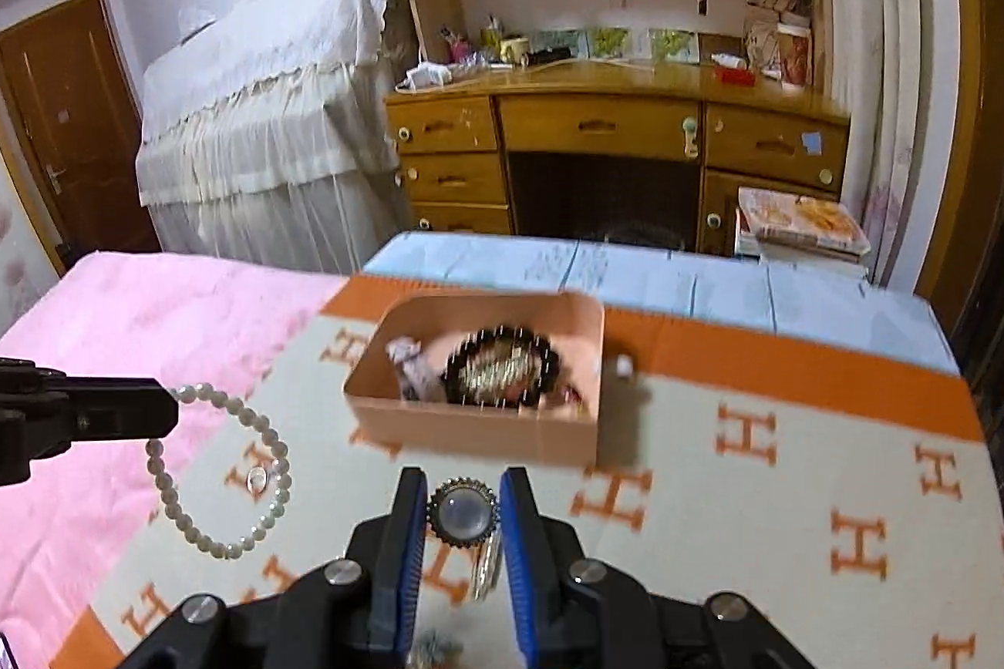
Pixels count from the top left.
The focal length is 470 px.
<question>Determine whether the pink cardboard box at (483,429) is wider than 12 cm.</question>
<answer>Yes.</answer>
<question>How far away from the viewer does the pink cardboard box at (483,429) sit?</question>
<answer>Depth: 29.6 cm.</answer>
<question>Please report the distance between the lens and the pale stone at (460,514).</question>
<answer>Somewhere near 11.8 cm.</answer>
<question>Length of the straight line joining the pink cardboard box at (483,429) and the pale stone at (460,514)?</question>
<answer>Estimated: 17.9 cm.</answer>
